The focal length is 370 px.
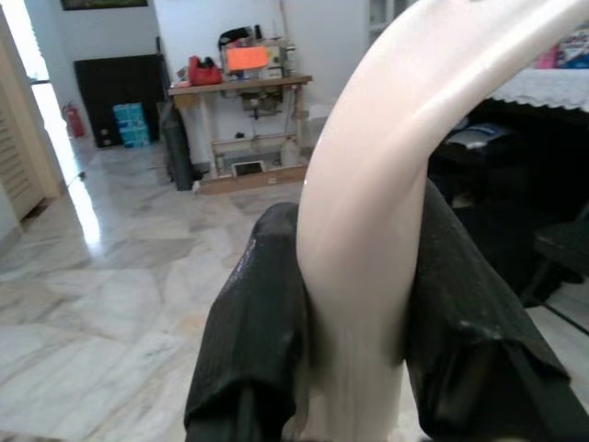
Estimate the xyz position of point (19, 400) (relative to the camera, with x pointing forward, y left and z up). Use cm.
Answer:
(103.5, 77.1, -52.2)

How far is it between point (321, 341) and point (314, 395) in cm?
1.8

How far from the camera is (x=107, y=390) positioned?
1.038 m

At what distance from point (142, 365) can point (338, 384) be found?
3.996ft

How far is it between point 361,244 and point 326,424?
0.048 meters

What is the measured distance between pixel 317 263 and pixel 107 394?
121.2 cm

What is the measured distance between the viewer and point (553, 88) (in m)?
1.178

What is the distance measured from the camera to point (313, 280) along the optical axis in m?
0.062

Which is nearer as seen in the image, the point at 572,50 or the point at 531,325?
the point at 531,325

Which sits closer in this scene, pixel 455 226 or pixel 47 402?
pixel 455 226

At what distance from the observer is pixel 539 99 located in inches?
48.50

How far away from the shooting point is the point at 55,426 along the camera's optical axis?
37.51 inches

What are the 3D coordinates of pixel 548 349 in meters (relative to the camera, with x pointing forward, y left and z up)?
(0.062, -0.042, -0.023)

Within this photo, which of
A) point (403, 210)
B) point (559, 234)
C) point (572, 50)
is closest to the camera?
point (403, 210)

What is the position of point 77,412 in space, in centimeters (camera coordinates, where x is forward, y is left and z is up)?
(98.3, 58.1, -53.2)

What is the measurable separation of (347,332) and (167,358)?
3.976 feet

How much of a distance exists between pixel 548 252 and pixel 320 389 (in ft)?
3.407

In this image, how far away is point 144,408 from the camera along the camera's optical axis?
98.0 centimetres

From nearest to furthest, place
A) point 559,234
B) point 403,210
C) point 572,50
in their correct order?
point 403,210, point 559,234, point 572,50

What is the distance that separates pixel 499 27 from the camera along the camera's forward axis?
64mm

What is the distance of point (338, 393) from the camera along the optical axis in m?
0.076

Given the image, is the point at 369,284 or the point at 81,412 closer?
the point at 369,284

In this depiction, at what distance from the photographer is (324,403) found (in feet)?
0.257
